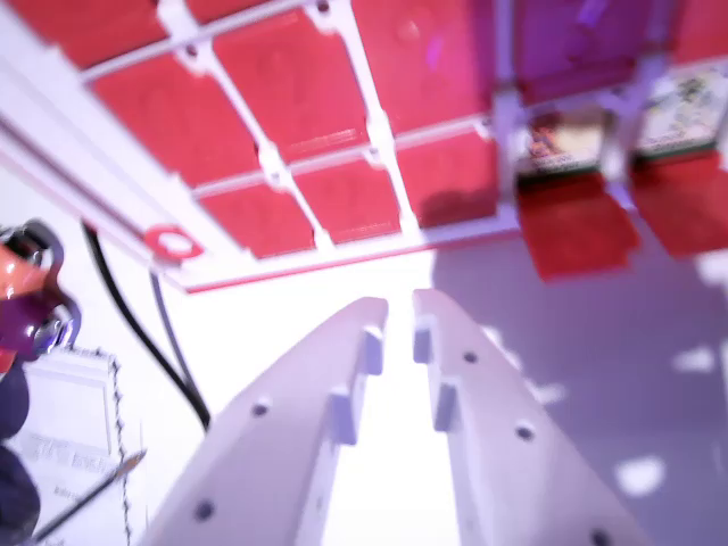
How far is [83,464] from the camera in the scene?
21.3cm

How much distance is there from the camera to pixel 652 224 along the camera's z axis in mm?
108

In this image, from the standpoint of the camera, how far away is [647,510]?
156mm

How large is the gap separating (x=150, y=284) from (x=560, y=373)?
0.180 metres

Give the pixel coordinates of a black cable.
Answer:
(137, 324)

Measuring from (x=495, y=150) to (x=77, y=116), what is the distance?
10.8 cm

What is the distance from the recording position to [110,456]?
0.208 meters

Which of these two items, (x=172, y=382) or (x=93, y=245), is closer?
(x=93, y=245)

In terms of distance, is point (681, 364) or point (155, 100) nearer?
point (155, 100)

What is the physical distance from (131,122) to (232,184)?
29 millimetres

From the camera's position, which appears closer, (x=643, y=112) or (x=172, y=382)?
(x=643, y=112)

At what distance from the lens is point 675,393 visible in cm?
14.6

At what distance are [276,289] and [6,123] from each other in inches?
4.00

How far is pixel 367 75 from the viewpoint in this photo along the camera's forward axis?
0.090m

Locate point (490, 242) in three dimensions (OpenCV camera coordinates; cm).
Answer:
(4.8, -0.6, 15.0)

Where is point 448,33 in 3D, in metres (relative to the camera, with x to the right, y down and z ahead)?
(0.017, -0.047, 0.083)

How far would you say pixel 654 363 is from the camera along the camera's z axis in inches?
5.73

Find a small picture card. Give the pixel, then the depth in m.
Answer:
(561,142), 0.114 m

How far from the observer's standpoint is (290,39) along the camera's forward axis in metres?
0.083
